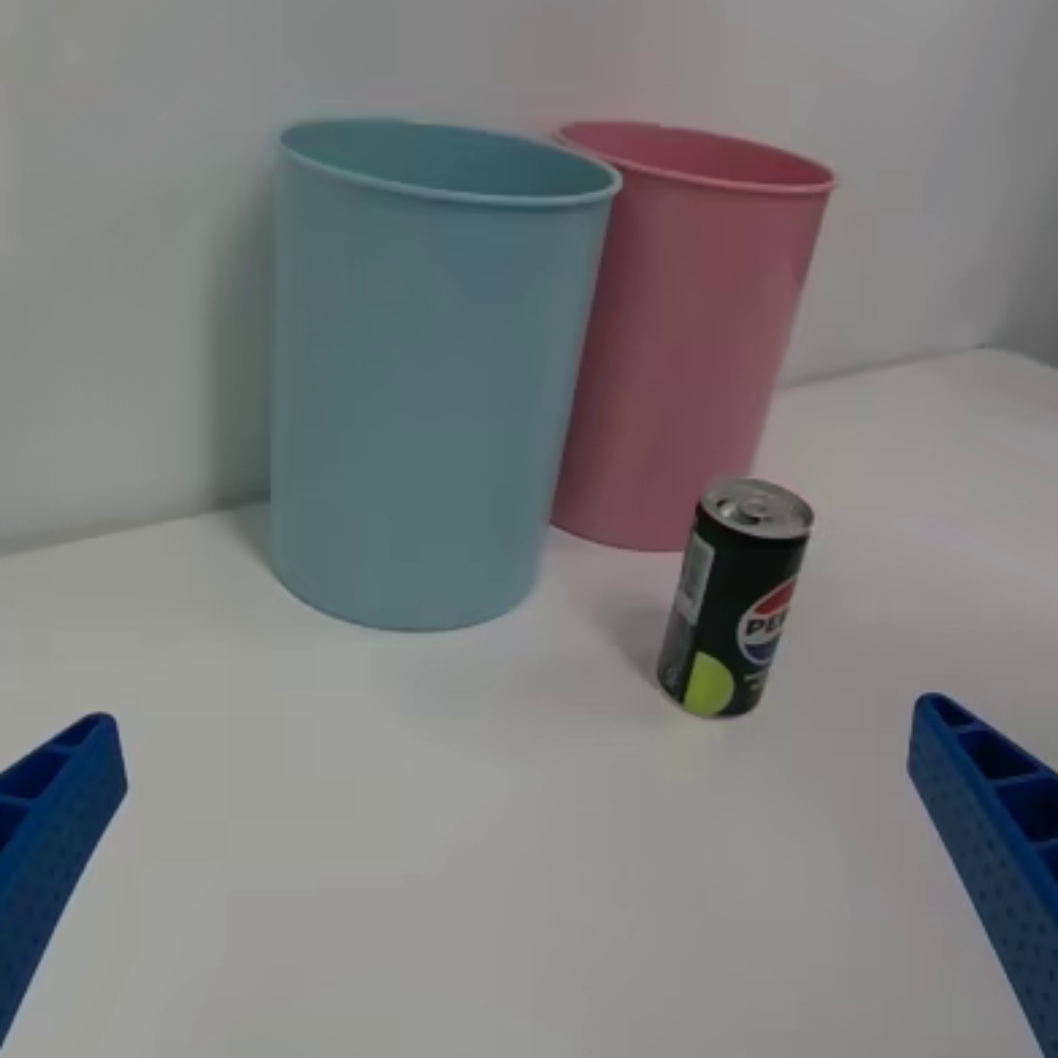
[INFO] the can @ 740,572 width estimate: 0.046 metres
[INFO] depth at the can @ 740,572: 0.449 metres
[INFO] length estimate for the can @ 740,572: 0.108 metres
